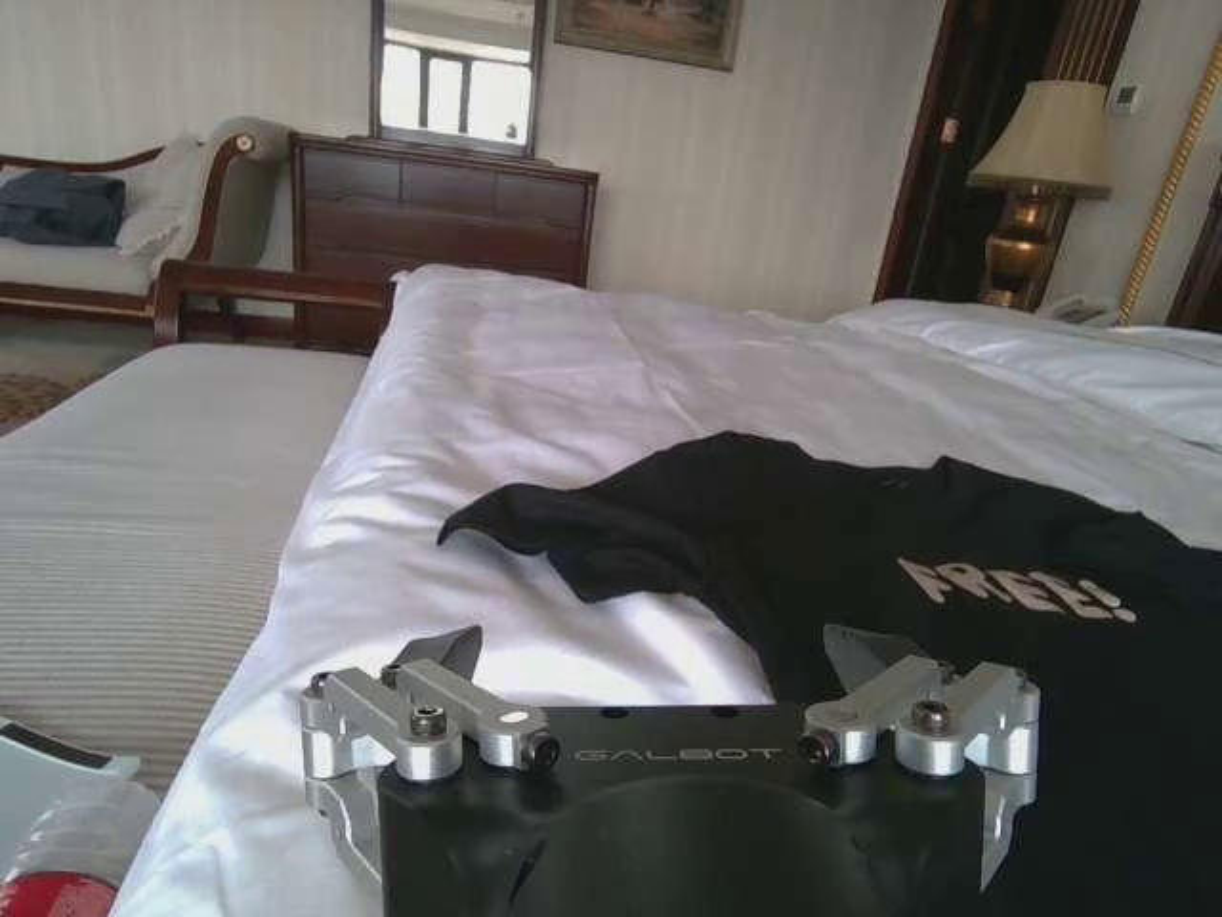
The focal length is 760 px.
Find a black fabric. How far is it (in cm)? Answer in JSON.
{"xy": [48, 209], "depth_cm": 262.2}
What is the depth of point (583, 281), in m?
3.14
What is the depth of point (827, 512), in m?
0.57
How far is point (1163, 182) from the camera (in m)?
2.27
